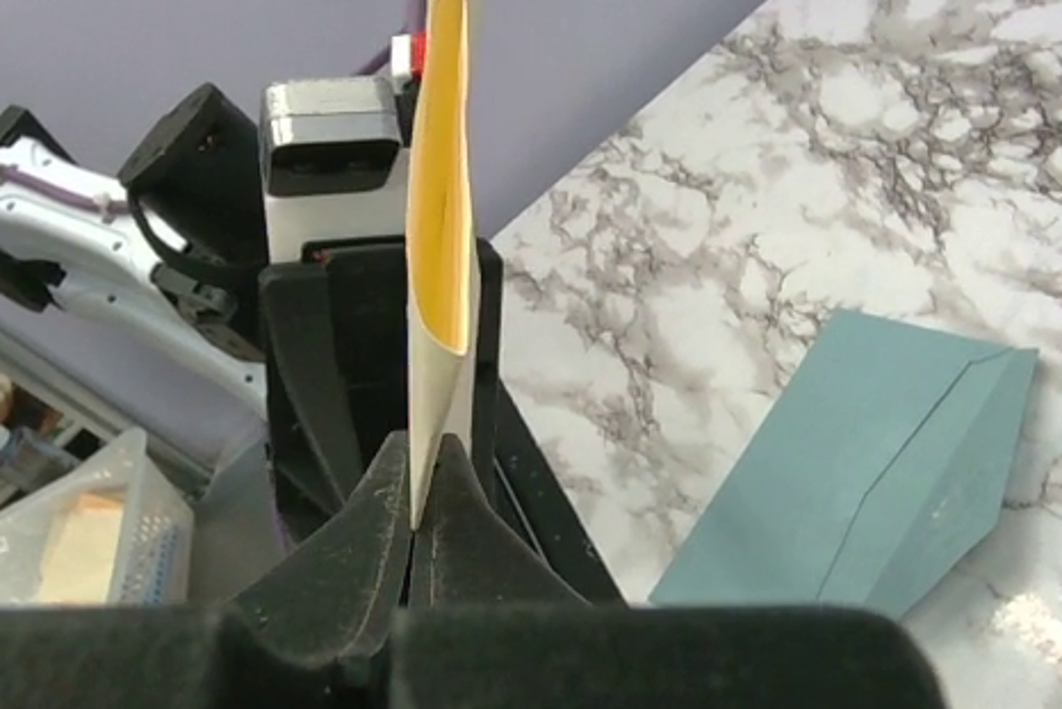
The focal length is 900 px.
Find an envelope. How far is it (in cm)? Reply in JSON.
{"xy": [871, 477], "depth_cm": 48.5}
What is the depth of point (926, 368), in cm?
50.4
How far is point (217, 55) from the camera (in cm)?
74.8
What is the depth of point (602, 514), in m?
0.587
